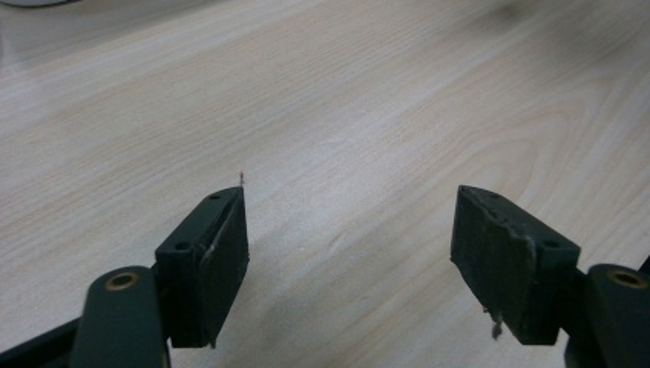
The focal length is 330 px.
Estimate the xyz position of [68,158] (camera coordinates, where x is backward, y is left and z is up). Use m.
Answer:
(-0.125, 0.097, 0.010)

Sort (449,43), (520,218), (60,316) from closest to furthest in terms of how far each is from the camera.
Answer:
1. (520,218)
2. (60,316)
3. (449,43)

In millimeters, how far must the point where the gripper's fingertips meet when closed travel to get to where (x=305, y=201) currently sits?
23

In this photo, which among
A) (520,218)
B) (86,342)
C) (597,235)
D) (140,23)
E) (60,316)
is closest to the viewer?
(86,342)

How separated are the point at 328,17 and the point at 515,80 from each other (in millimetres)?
104

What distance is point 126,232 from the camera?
0.115m

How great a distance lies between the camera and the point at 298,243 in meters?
0.121

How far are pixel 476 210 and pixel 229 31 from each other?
0.472ft

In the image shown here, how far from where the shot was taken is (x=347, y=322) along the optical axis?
4.35 inches

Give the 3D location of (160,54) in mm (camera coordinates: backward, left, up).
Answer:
(-153, 76, 60)

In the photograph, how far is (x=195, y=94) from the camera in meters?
0.145

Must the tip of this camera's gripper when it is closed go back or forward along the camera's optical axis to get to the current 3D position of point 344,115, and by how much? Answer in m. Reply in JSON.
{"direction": "forward", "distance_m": 0.036}

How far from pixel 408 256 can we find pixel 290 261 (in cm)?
4.3

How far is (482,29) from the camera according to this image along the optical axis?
18.9 centimetres

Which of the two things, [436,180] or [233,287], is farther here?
[436,180]

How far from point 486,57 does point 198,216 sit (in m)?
0.174

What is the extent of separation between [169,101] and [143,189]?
41 millimetres

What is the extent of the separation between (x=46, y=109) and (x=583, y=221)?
0.741ft

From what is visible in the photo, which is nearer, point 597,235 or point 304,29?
point 597,235

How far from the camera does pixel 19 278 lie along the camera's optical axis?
0.343ft

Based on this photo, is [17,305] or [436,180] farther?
[436,180]

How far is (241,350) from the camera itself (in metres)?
0.103

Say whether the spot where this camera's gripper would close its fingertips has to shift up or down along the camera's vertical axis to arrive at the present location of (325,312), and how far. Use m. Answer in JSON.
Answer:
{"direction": "down", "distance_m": 0.035}

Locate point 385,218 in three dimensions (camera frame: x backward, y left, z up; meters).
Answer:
(-0.129, -0.023, -0.013)

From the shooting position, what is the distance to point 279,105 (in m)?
0.148

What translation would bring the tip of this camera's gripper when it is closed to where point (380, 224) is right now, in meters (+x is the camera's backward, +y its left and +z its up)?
(-0.014, -0.012, -0.008)

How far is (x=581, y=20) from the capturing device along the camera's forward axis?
0.205 meters
